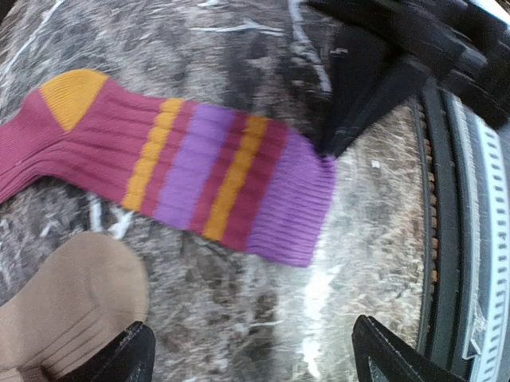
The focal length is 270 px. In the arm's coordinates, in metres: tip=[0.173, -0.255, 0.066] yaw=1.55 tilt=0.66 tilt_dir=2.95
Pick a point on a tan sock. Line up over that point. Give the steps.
Tan sock: pixel (88, 294)
Spot straight below the gripper: (241, 308)
Error right in the image ≈ -0.091 m
Error up in the image ≈ 0.005 m
Image right, in the arm's axes = (cos(yaw), sin(yaw)) = (cos(1.55), sin(1.55)) = (0.021, 1.000)
Image up, in the arm's axes = (-sin(yaw), cos(yaw)) = (-1.000, 0.021)
Move = error right × image right + error up × image up = -0.091 × (0.021, 1.000) + 0.005 × (-1.000, 0.021) = (-0.007, -0.091) m
Goal = tip + move = (0.173, -0.255) + (-0.007, -0.091) = (0.166, -0.346) m
Length of the move = √((-0.007)² + (-0.091)²) = 0.091 m
Lined up before the move (within 0.02 m)? 0.091 ≥ 0.02, so no
